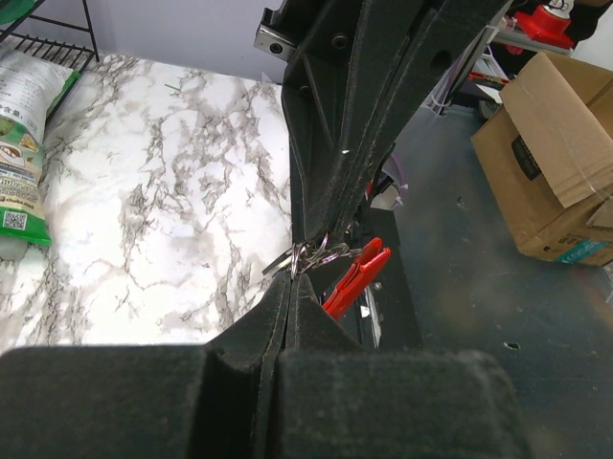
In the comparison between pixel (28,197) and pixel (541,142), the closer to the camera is pixel (28,197).
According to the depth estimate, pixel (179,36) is 0.681 meters from the camera.
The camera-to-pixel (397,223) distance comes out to 0.579 meters.
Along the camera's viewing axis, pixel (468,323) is 0.503 meters out.
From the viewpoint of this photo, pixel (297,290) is 0.121 meters away.
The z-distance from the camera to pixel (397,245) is 0.549 meters.
